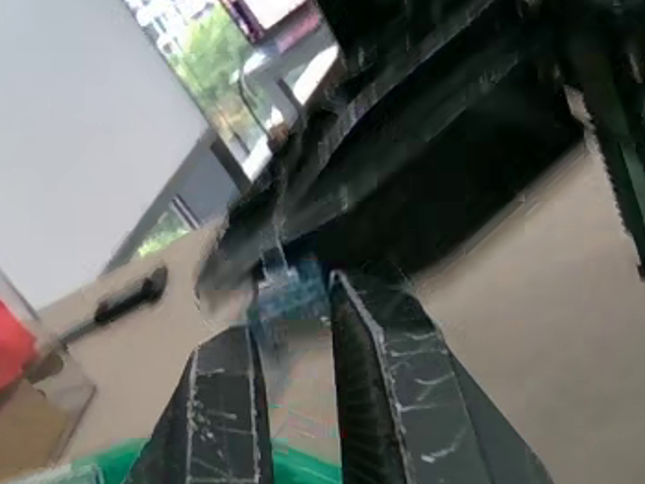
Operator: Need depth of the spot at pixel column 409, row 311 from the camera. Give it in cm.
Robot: around 8.4 cm
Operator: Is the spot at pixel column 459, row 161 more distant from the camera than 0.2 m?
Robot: no
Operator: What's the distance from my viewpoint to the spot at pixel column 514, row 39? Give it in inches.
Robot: around 4.5 in
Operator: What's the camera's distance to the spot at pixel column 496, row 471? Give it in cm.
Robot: around 6.3 cm
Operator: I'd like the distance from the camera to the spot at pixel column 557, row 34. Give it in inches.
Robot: around 4.4 in
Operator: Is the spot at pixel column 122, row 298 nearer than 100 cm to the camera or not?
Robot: yes
